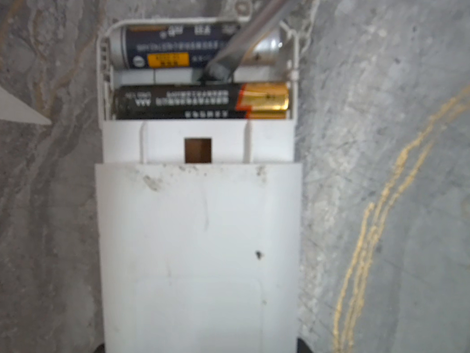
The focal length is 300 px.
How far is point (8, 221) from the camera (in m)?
0.09
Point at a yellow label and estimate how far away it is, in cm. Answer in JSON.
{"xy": [164, 60], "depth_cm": 7.7}
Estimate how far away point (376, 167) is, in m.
0.09
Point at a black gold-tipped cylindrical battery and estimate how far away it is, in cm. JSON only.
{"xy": [218, 101], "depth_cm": 7.8}
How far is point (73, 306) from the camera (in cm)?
9.6
